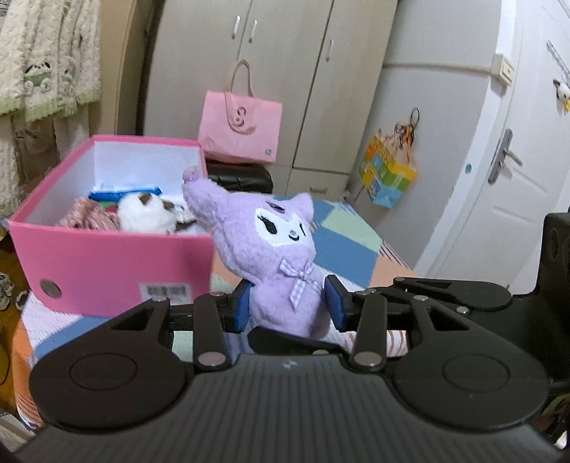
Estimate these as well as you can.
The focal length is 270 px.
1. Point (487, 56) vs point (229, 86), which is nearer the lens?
Point (487, 56).
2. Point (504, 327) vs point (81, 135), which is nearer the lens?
Point (504, 327).
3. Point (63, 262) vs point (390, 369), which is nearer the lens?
Point (390, 369).
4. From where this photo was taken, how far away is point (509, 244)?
~96.8 cm.
